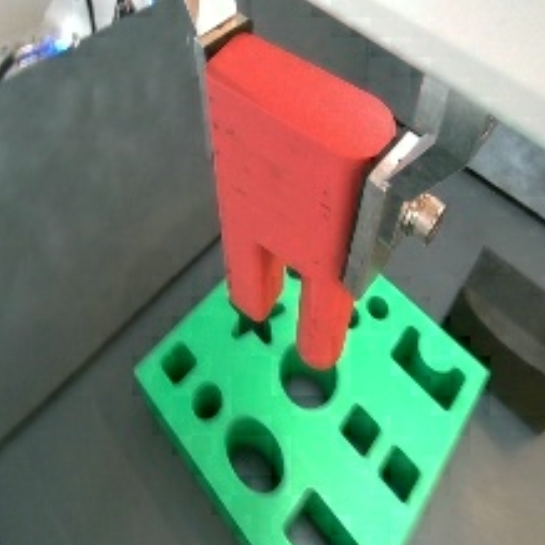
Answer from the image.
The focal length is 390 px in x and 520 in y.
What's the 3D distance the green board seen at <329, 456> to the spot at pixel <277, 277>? 164 millimetres
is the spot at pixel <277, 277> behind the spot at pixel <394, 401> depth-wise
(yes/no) No
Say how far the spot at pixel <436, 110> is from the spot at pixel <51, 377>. 386 millimetres
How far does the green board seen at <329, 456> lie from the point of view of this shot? 313 millimetres
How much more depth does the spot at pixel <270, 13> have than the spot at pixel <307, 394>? 128 millimetres
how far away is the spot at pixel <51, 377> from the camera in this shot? 369 millimetres
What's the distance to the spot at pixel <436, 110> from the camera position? 100 millimetres
